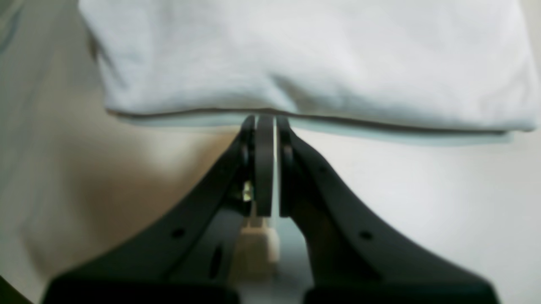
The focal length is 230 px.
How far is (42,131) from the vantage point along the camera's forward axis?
15.5cm

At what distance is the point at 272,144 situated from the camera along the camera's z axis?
9.4 centimetres

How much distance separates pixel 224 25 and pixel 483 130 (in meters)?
0.164

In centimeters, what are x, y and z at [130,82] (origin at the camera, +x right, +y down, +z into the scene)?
(-8.5, -4.3, 14.0)

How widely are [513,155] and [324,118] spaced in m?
0.113

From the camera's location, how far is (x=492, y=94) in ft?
0.439

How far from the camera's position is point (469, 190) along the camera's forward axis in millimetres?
134

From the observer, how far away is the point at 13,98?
0.160 meters

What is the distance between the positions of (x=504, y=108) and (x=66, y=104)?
276mm

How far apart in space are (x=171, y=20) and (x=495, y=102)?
7.79 inches

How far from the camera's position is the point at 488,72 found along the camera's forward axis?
0.137 metres

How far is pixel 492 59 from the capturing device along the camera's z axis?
138mm

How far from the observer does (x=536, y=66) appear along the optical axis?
0.455ft

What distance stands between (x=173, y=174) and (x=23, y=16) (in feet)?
0.568

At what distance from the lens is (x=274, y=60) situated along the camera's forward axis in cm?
13.2

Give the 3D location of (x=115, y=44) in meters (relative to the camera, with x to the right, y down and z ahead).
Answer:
(-0.095, -0.066, 0.140)

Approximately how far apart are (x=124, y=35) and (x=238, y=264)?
15.4 cm

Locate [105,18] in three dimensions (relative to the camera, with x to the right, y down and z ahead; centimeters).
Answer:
(-10.3, -8.3, 14.2)
